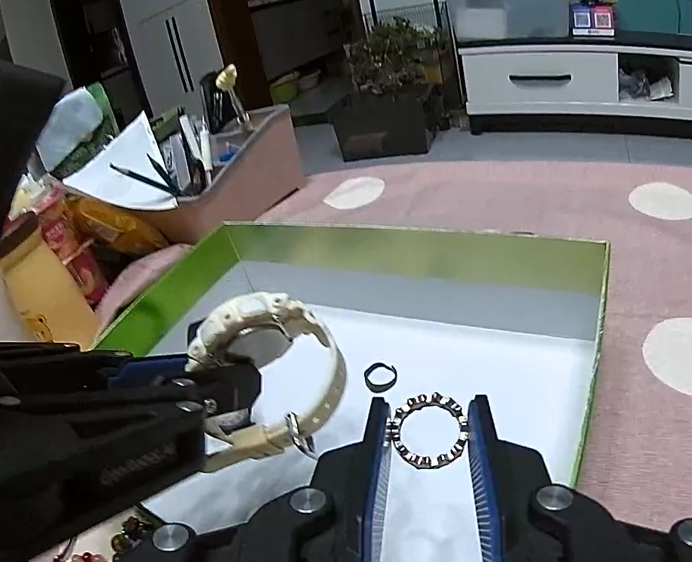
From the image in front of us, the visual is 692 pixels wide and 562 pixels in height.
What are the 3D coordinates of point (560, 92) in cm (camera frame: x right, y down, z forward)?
(77.6, -72.3, 151.4)

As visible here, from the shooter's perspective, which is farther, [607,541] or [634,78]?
[634,78]

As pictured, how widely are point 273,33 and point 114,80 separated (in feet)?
5.390

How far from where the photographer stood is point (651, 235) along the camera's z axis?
0.320 metres

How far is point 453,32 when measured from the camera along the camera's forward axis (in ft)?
5.232

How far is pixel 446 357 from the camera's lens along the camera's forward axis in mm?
279

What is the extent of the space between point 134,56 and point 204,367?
332.5 cm

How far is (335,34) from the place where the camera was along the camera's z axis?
11.833 feet

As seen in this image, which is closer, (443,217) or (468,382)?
(468,382)

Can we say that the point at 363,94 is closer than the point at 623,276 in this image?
No

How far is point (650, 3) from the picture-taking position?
4.444 ft

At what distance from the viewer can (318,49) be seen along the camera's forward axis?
3460 millimetres

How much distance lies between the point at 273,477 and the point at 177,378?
0.114 meters

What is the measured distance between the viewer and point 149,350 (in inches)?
11.90

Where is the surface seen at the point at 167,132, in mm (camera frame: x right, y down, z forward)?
(-247, -197, 575)

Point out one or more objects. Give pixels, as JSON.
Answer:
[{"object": "beaded metal ring", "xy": [428, 433]}]

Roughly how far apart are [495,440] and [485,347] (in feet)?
0.606

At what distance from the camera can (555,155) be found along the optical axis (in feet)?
4.900
